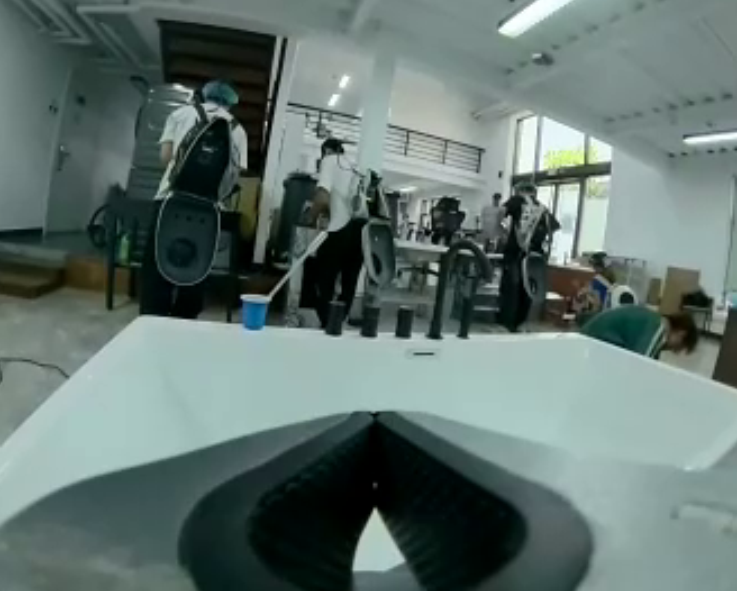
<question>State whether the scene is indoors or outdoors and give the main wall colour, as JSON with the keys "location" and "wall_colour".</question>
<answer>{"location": "indoors", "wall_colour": "white"}</answer>
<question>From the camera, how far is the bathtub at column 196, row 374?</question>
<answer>0.8 metres.</answer>
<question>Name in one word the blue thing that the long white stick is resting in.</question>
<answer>Cup</answer>
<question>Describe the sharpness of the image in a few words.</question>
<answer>Slightly blurry, low detail</answer>
